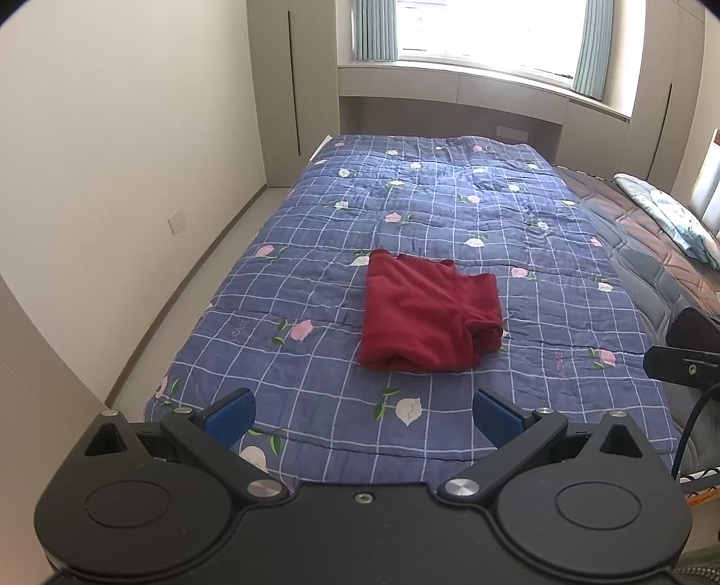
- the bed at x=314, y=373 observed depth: 54 cm
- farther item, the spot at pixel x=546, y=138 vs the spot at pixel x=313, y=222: the spot at pixel x=546, y=138
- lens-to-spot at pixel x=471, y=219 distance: 90 cm
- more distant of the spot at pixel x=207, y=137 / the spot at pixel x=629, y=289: the spot at pixel x=207, y=137
